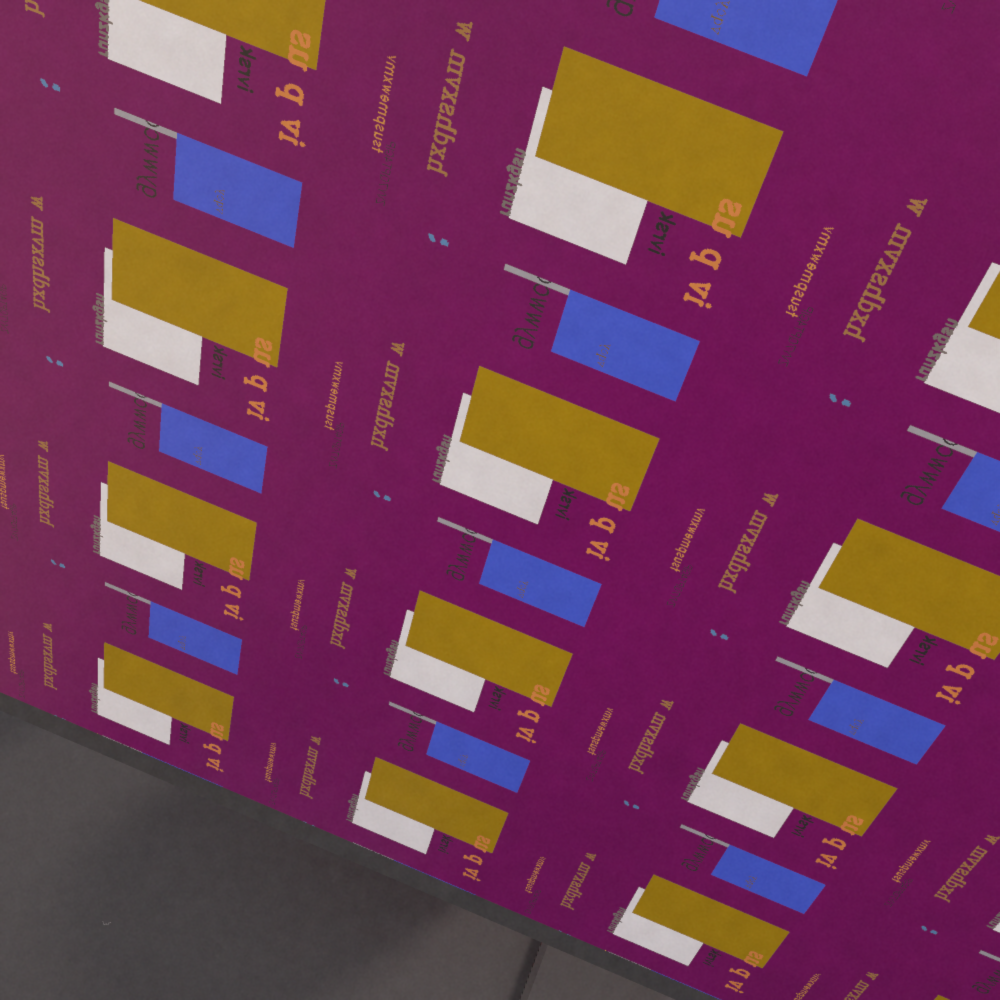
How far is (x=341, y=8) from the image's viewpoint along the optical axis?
10.82 inches

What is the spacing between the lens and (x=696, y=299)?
0.293 metres

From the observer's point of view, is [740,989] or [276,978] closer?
[740,989]

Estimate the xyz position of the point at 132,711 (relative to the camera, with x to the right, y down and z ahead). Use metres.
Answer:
(-0.093, 0.054, 0.460)

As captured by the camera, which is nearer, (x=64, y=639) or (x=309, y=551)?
(x=309, y=551)

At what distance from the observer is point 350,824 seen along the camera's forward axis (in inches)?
18.24

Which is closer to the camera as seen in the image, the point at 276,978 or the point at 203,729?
the point at 203,729

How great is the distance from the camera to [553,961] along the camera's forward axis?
579 millimetres

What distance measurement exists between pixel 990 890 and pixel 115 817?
1.016ft

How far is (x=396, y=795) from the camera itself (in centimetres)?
44.4

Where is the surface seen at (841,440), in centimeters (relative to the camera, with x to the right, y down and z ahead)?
(5.7, -1.0, 30.4)

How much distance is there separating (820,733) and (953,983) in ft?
0.301

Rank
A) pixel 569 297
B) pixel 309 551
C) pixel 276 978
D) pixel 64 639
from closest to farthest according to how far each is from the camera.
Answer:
pixel 569 297 → pixel 309 551 → pixel 64 639 → pixel 276 978

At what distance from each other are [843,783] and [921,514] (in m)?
0.086

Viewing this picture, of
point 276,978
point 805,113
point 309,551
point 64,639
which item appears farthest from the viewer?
point 276,978

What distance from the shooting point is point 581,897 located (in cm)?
44.9

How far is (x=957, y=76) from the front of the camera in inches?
9.72

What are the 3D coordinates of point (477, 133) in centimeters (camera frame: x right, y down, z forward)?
(-0.4, -5.7, 28.3)

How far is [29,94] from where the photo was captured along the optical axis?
1.022 feet

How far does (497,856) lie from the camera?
449mm

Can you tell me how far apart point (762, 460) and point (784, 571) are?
0.094 feet

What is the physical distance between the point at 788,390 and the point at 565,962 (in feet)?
1.069

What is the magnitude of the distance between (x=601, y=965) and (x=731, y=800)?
0.099 meters
